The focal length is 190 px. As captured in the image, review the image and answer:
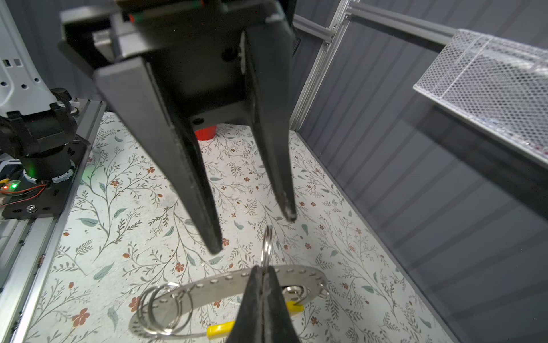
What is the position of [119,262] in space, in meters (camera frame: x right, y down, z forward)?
(-0.243, 0.151, 0.324)

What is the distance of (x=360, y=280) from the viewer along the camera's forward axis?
44.6 cm

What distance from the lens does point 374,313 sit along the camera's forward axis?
403mm

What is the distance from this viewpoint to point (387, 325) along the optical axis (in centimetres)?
39.2

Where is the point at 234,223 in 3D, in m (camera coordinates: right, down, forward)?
(-0.070, 0.123, 0.449)

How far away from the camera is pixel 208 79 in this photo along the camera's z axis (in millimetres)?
100

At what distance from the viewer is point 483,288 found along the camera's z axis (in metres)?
0.41

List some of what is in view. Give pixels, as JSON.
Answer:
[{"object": "keyring", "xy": [190, 307]}]

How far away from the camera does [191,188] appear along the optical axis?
79 millimetres

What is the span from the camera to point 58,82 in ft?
1.83

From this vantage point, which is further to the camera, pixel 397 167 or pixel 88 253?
pixel 397 167

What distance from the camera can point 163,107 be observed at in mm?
75

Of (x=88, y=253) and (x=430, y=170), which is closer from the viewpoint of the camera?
(x=88, y=253)

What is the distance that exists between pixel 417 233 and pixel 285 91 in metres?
0.62

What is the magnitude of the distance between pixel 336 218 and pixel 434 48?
47.5 cm

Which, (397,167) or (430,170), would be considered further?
(397,167)

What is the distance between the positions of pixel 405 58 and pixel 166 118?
0.68 meters

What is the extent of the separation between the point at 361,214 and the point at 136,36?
0.72 metres
